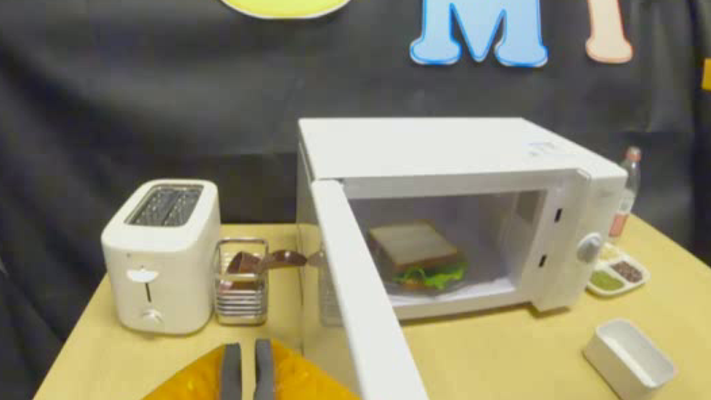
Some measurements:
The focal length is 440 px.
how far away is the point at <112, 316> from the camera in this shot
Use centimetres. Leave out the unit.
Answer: 55.1
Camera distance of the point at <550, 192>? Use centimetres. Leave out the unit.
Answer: 56.5
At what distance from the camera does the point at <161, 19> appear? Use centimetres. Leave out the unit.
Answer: 65.4
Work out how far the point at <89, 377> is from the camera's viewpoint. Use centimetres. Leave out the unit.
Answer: 43.0
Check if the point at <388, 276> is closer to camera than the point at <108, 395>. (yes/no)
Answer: No
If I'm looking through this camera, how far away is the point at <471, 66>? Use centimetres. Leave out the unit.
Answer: 88.3
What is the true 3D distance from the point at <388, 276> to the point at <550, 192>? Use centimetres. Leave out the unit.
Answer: 28.2
